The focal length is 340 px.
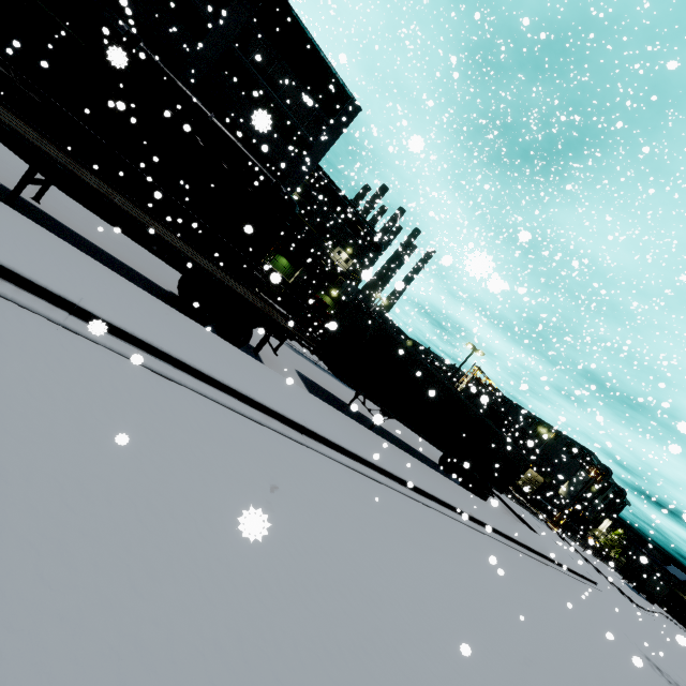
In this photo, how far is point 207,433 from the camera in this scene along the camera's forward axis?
5312mm

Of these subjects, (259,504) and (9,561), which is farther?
(259,504)

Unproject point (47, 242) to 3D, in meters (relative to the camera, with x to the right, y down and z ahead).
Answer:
(-5.58, -1.89, 6.48)

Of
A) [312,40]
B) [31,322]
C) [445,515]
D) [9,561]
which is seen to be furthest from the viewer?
[312,40]

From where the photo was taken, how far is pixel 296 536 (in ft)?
15.4

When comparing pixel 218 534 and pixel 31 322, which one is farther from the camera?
pixel 31 322

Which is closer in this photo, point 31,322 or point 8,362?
point 8,362

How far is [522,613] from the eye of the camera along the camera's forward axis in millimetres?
8602

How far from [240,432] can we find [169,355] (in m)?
1.88

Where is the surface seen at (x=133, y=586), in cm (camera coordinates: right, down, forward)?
(-164, 191, 269)

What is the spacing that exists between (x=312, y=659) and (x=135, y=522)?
6.93 feet

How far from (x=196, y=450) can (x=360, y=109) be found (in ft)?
86.9

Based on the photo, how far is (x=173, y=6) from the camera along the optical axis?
1723 cm

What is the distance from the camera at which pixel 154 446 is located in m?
4.21

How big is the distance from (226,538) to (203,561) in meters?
0.44

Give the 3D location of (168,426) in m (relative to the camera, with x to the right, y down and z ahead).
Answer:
(-2.42, 1.16, 4.77)

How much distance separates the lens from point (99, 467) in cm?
337

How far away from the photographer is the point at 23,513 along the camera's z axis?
2.57 meters

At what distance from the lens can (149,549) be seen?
3.04 metres

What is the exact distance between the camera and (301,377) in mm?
14875

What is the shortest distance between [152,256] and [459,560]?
1411 cm

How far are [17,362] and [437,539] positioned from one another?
9.19 m

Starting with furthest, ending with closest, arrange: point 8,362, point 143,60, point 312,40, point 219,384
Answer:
1. point 312,40
2. point 143,60
3. point 219,384
4. point 8,362
